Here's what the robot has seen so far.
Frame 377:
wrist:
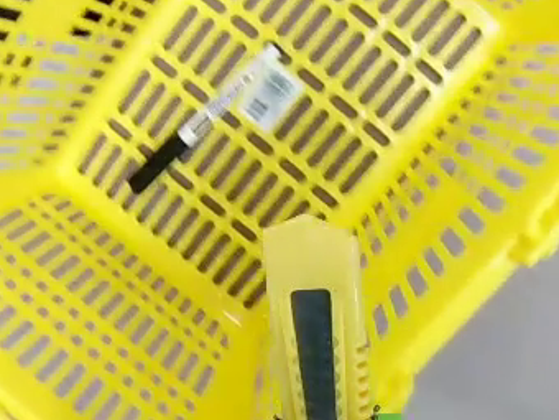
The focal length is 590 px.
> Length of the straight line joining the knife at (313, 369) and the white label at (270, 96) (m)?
approximately 0.298 meters
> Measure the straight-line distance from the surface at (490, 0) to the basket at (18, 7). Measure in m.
approximately 0.284 meters
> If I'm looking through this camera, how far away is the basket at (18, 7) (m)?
approximately 0.271 meters
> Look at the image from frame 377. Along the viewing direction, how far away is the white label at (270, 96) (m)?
approximately 0.402 meters
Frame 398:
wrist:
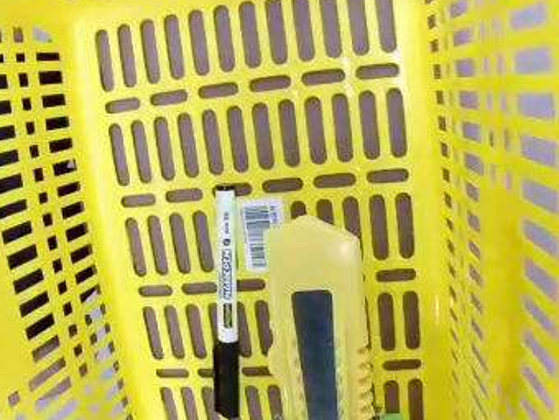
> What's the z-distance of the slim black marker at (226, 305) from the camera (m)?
approximately 0.333 meters
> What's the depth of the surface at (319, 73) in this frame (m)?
approximately 0.312 meters
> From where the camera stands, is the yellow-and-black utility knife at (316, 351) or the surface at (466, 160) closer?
the yellow-and-black utility knife at (316, 351)
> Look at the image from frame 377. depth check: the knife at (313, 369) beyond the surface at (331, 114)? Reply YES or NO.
NO
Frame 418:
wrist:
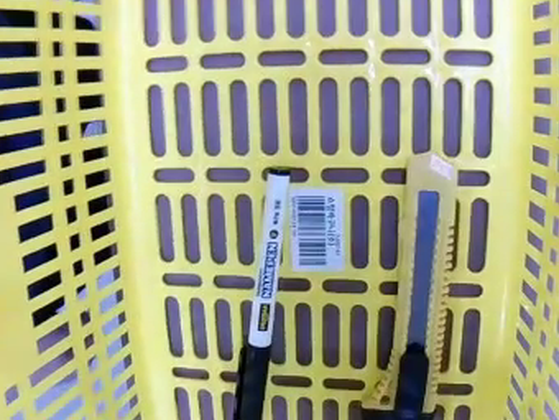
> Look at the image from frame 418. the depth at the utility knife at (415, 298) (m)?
approximately 0.274 meters
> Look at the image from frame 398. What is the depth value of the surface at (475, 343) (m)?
approximately 0.255 meters
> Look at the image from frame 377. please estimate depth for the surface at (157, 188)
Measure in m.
approximately 0.424 meters
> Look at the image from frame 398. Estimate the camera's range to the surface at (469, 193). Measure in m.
approximately 0.243 meters
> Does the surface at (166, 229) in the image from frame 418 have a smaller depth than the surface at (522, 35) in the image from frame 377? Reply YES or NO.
YES
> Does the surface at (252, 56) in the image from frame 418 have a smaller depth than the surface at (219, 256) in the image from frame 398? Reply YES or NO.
YES
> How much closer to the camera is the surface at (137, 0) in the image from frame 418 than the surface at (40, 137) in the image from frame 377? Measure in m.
0.094 meters
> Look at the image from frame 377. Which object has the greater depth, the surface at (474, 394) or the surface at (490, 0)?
the surface at (474, 394)
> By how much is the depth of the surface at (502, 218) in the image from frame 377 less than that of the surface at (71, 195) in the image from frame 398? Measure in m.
0.091 meters
